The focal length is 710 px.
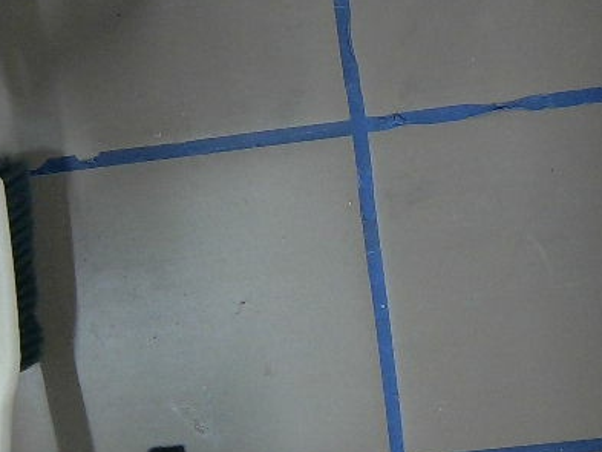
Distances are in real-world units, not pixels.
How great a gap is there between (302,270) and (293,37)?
0.154 metres

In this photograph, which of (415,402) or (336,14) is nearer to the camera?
(336,14)

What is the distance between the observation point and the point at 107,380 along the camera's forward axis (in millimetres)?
514

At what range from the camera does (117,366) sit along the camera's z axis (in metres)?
0.511

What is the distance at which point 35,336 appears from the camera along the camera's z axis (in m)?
0.503

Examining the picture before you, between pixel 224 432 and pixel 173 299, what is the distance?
10.2cm

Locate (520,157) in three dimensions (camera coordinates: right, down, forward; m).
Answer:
(0.142, -0.045, 0.454)

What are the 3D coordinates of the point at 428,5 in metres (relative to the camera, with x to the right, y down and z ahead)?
(0.080, -0.139, 0.442)

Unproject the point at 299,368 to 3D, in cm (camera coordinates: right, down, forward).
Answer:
(-0.1, 9.8, 49.8)

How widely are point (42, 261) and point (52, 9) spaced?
0.552ft

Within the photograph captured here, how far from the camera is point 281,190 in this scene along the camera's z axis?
1.559 feet

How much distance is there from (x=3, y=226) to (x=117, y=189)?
74 millimetres

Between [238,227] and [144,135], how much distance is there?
0.284ft

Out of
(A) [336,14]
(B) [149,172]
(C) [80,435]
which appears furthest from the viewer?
(C) [80,435]

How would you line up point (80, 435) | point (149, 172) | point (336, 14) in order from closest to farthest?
1. point (336, 14)
2. point (149, 172)
3. point (80, 435)

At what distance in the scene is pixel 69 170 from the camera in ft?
1.601

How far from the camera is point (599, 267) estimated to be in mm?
462

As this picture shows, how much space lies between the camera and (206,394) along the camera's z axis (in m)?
0.509

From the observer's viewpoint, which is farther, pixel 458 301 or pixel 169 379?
pixel 169 379

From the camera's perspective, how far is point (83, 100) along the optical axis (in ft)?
1.568

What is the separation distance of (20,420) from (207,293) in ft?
0.549

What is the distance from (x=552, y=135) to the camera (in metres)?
0.449

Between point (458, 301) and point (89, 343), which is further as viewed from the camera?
point (89, 343)
